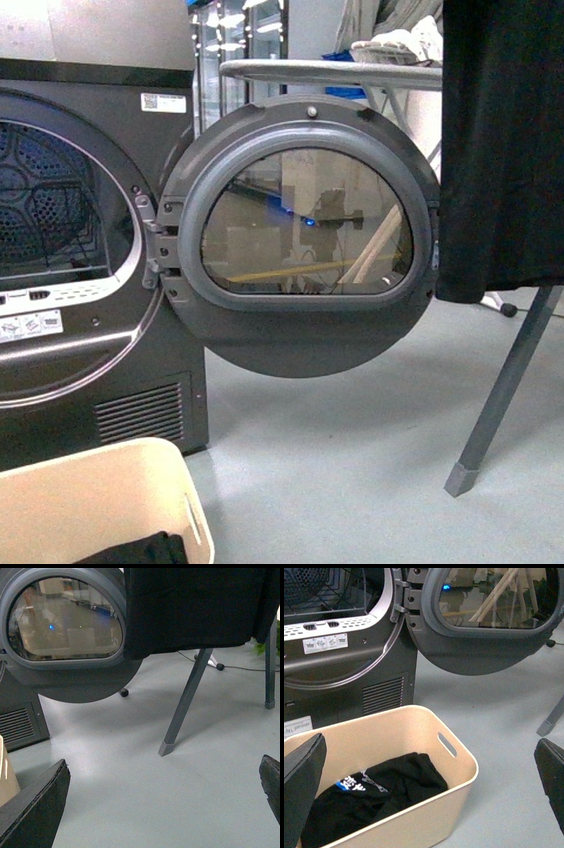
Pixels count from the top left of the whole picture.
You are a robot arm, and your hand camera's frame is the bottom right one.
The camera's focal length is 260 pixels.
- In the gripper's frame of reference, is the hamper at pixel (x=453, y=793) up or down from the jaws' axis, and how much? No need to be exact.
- 0.30 m down
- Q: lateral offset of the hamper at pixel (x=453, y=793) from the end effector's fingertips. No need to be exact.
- 0.07 m right
